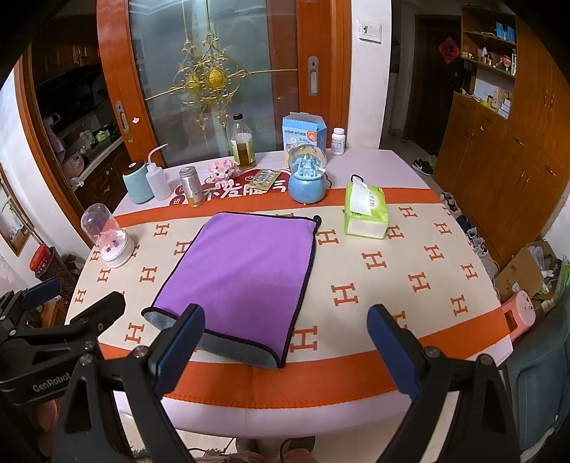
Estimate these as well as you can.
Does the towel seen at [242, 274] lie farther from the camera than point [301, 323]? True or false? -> true
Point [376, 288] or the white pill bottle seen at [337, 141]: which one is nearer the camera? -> point [376, 288]
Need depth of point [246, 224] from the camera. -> 52.3 cm
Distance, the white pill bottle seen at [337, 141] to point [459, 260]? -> 57.5 cm
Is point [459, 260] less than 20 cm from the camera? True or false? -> false
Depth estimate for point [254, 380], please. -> 30.1 cm
